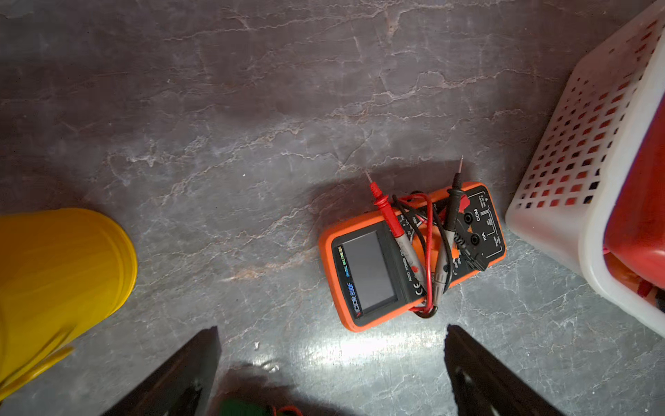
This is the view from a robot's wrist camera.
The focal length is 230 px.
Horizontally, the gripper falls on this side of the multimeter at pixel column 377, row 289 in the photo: left
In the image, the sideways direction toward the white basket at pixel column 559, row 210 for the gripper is right.
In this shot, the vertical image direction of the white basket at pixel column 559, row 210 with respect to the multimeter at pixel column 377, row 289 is up.
